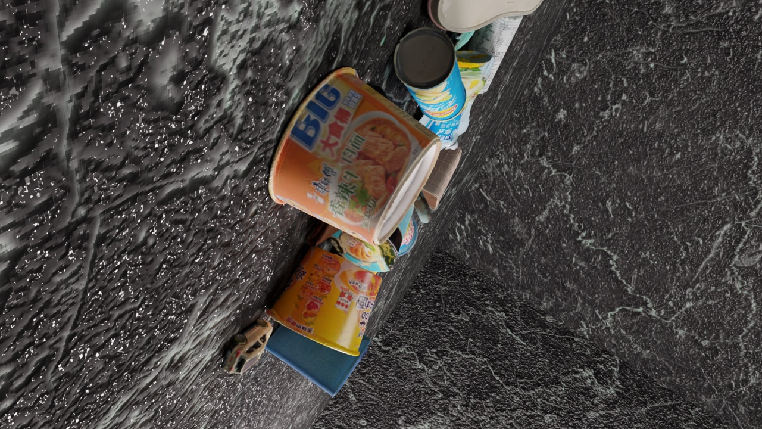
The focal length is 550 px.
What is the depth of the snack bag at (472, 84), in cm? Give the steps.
Opposite edges: (490, 56), (442, 148)
Real span across the line of sight ≈ 16.7 cm
Span in pixels = sqrt((490 - 442)^2 + (148 - 56)^2) = 104 px
Depth = focal length * real span / span in pixels = 550 * 16.7 / 104 = 88.3 cm
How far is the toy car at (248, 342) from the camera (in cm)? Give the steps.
Opposite edges: (259, 318), (234, 374)
Real span across the line of sight ≈ 7.7 cm
Span in pixels = sqrt((259 - 234)^2 + (374 - 318)^2) = 61 px
Depth = focal length * real span / span in pixels = 550 * 7.7 / 61 = 69.4 cm
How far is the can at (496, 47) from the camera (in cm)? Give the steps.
Opposite edges: (517, 16), (479, 93)
Real span across the line of sight ≈ 13.4 cm
Span in pixels = sqrt((517 - 479)^2 + (93 - 16)^2) = 86 px
Depth = focal length * real span / span in pixels = 550 * 13.4 / 86 = 85.7 cm
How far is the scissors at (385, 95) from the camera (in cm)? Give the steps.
Opposite edges: (372, 83), (421, 195)
Real span across the line of sight ≈ 14.2 cm
Span in pixels = sqrt((421 - 372)^2 + (195 - 83)^2) = 122 px
Depth = focal length * real span / span in pixels = 550 * 14.2 / 122 = 64.0 cm
